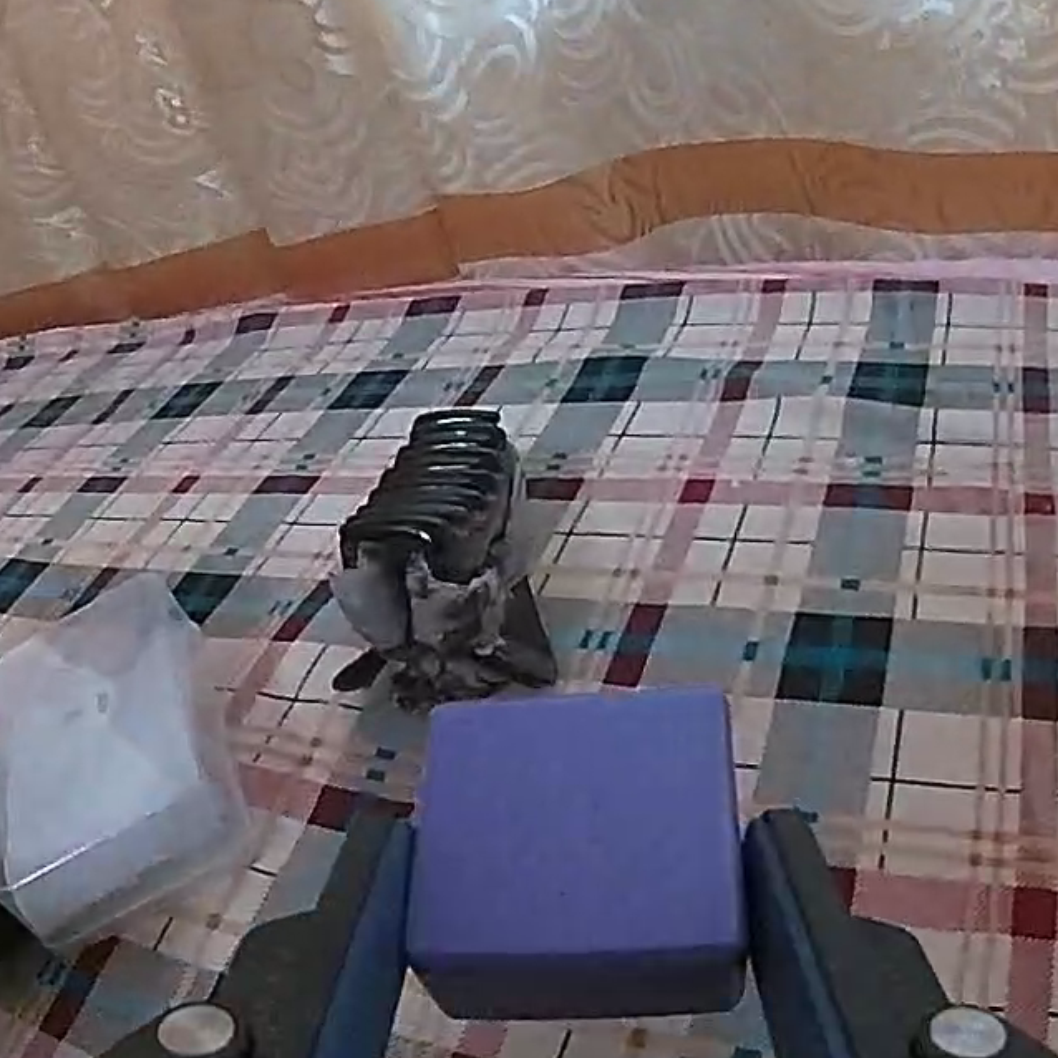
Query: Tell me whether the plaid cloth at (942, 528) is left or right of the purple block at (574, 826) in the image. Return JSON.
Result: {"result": "right"}
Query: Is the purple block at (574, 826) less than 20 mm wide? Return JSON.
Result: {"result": false}
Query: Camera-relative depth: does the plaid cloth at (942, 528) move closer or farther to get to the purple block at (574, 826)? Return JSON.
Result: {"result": "closer"}
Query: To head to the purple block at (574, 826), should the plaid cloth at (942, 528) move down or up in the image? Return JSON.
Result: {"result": "down"}
